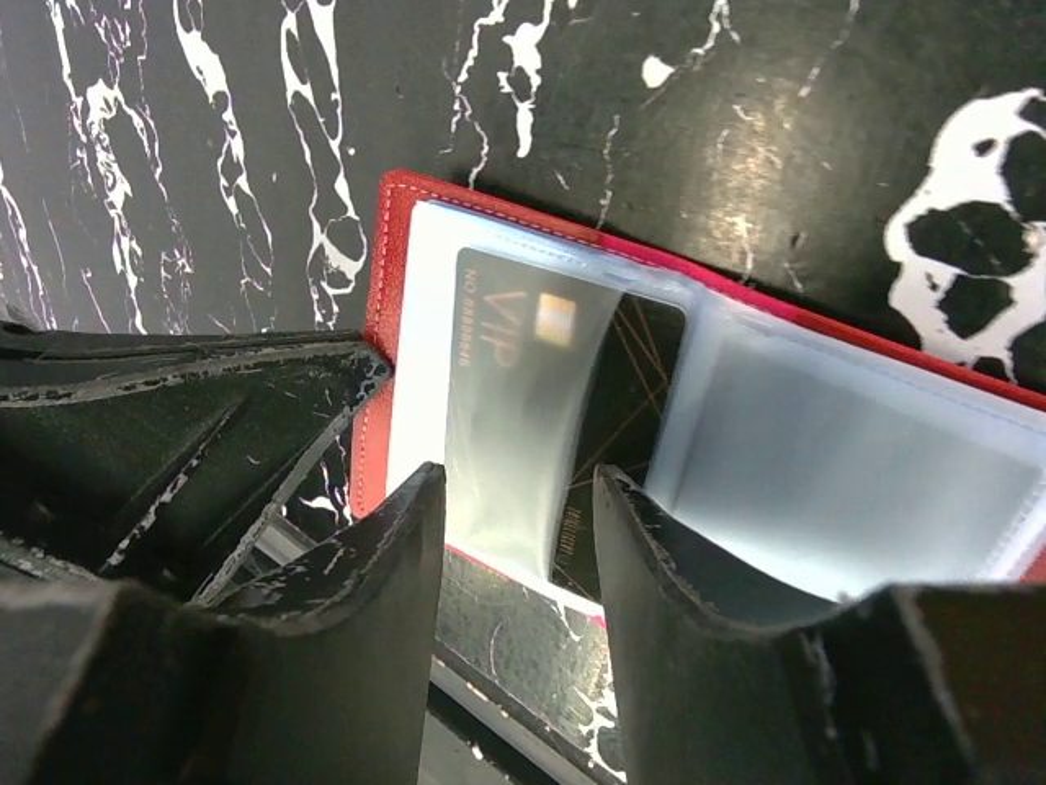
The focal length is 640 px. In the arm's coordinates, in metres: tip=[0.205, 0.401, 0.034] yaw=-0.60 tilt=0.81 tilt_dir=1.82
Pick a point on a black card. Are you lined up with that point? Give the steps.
Black card: at (564, 360)
Spot straight below the gripper: (548, 466)
Gap right in the image ≈ 0.005 m
Gap up in the image ≈ 0.028 m
Image right, in the arm's axes = (cos(yaw), sin(yaw)) = (cos(-0.60), sin(-0.60)) = (0.825, -0.565)
Image up, in the arm's axes = (-sin(yaw), cos(yaw)) = (0.565, 0.825)
Move = gap right × image right + gap up × image up = 0.005 × (0.825, -0.565) + 0.028 × (0.565, 0.825) = (0.020, 0.020) m
New position = tip + move = (0.205, 0.401) + (0.020, 0.020) = (0.225, 0.421) m
Length of the move = √(0.020² + 0.020²) = 0.028 m
Lined up (within 0.02 m)? 0.028 ≥ 0.02, so no
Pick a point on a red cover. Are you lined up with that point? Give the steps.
Red cover: at (404, 188)
Spot straight below the gripper: (548, 466)
Gap right in the image ≈ -0.041 m
Gap up in the image ≈ 0.063 m
Image right, in the arm's axes = (cos(yaw), sin(yaw)) = (cos(-0.60), sin(-0.60)) = (0.825, -0.565)
Image up, in the arm's axes = (-sin(yaw), cos(yaw)) = (0.565, 0.825)
Move = gap right × image right + gap up × image up = -0.041 × (0.825, -0.565) + 0.063 × (0.565, 0.825) = (0.002, 0.075) m
New position = tip + move = (0.205, 0.401) + (0.002, 0.075) = (0.207, 0.476) m
Length of the move = √(0.002² + 0.075²) = 0.075 m
Lined up (within 0.02 m)? 0.075 ≥ 0.02, so no
